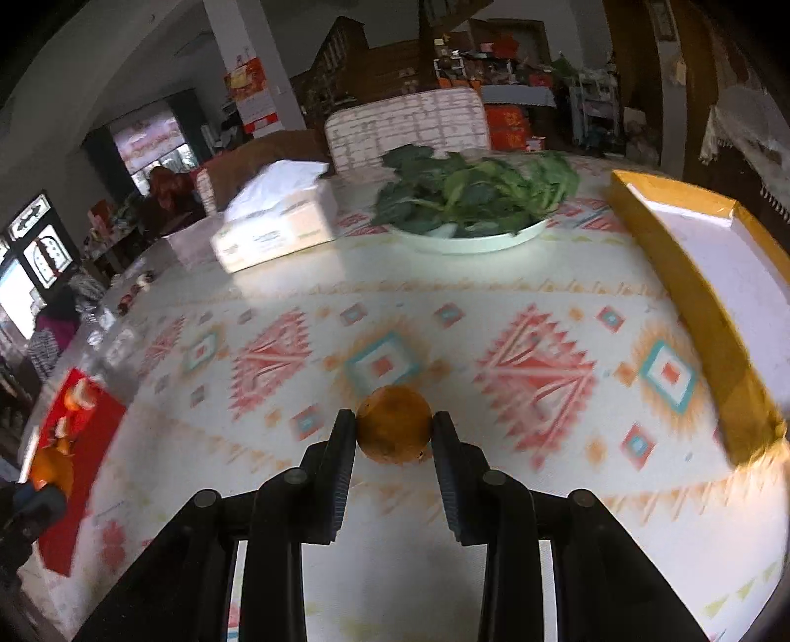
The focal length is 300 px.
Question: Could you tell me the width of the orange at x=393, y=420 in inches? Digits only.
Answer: 1.1

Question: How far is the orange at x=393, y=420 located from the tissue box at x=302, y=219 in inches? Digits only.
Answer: 9.7

